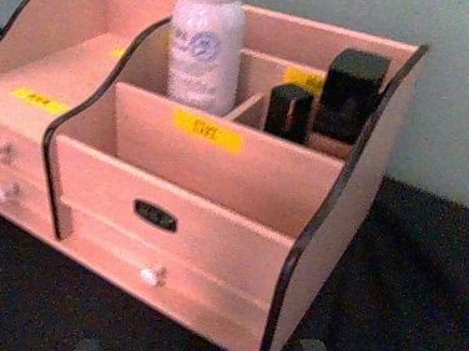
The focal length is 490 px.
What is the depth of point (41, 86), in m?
0.367
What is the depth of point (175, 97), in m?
0.318
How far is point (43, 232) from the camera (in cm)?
35.5
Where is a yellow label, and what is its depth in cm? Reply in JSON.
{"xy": [188, 122], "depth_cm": 30.6}
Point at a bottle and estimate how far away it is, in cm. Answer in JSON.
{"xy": [208, 13], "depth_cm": 27.7}
